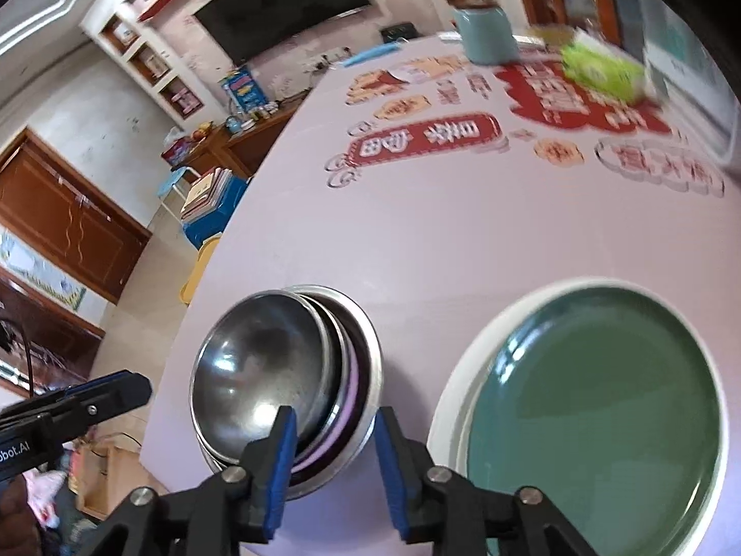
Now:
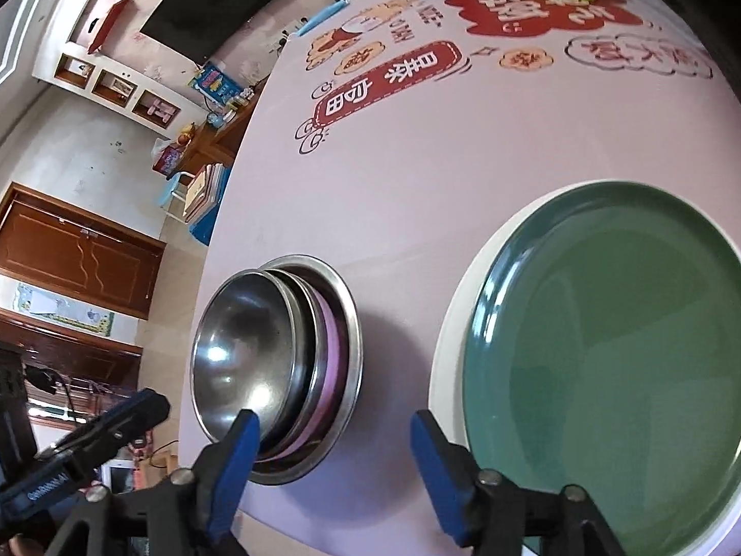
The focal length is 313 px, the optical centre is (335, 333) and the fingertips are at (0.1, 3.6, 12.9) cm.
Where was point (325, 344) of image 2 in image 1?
[348, 377]
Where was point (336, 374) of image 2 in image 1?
[352, 407]
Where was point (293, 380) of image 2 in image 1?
[317, 401]
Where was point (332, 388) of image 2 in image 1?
[346, 419]
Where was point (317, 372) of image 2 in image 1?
[339, 402]
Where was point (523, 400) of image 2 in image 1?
[514, 449]
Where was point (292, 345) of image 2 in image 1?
[322, 372]
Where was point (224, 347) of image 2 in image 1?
[234, 358]
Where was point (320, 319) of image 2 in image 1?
[347, 353]
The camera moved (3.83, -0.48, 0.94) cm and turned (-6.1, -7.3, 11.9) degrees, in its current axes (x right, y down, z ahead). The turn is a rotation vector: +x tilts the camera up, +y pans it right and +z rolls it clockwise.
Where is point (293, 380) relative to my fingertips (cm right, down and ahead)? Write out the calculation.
Match in image 1: (317, 401)
Lens distortion: small
With the camera's turn undone = (317, 401) rotated by (6.1, 7.3, -11.9) degrees = (367, 365)
Shift in x = 367 - 293 = 74 px
Pixels from centre = 367 - 335 = 32 px
Depth = (focal length × move right - pixels from centre × move ahead) / shift = (313 × 3.83 - 32 × 0.94) / 74 = (1198.79 - 30.08) / 74 = 1168.71 / 74 = 15.8 cm
Right of the camera = (x - centre x) × depth / focal length = (293 - 335) × 15.8 / 313 = -2.1 cm
Down from the camera = (y - centre y) × depth / focal length = (380 - 333) × 15.8 / 313 = 2.4 cm
From the fingertips = (right, down, depth) - fingertips = (-2.1, 2.4, 15.8) - (0.1, 3.6, 12.9) = (-2.2, -1.2, 2.9) cm
Would closing now pinch that exact spot? no
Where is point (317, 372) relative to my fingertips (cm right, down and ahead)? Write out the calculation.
Match in image 1: (339, 402)
Lens distortion: small
With the camera's turn undone = (339, 402) rotated by (6.1, 7.3, -11.9) degrees = (389, 362)
Shift in x = 389 - 317 = 72 px
Pixels from centre = 389 - 335 = 54 px
Depth = (focal length × move right - pixels from centre × move ahead) / shift = (313 × 3.83 - 54 × 0.94) / 72 = (1198.79 - 50.76) / 72 = 1148.03 / 72 = 15.9 cm
Right of the camera = (x - centre x) × depth / focal length = (317 - 335) × 15.9 / 313 = -0.9 cm
Down from the camera = (y - centre y) × depth / focal length = (372 - 333) × 15.9 / 313 = 2.0 cm
From the fingertips = (right, down, depth) - fingertips = (-0.9, 2.0, 15.9) - (0.1, 3.6, 12.9) = (-1.0, -1.6, 3.0) cm
Would closing now pinch that exact spot? no
